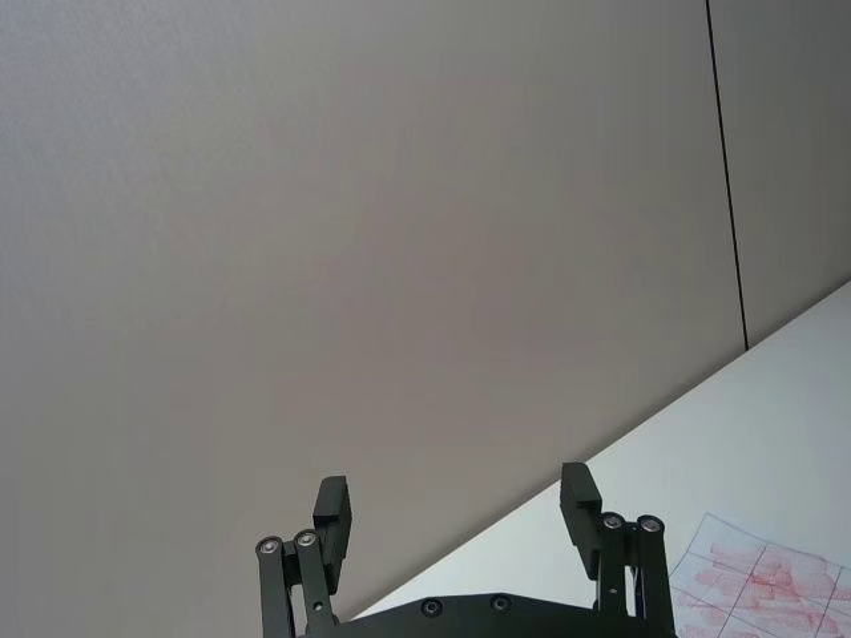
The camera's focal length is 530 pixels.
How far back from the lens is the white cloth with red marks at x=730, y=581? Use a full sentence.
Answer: Relative to the camera, the white cloth with red marks at x=730, y=581 sits at a depth of 31.4 cm.
